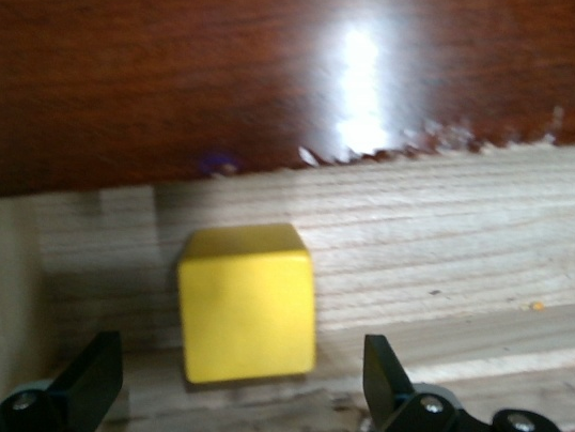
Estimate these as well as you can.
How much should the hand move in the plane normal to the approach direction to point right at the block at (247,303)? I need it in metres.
0.000 m right and 0.017 m up

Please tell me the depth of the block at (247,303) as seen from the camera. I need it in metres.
0.162 m

